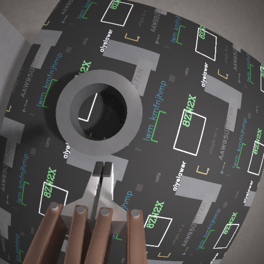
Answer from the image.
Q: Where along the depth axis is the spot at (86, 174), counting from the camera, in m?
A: It's roughly 0.24 m from the lens.
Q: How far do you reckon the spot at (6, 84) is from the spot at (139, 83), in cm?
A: Straight line: 64 cm.
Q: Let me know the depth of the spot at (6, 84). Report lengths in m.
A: That's 0.51 m.
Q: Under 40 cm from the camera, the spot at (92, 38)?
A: yes
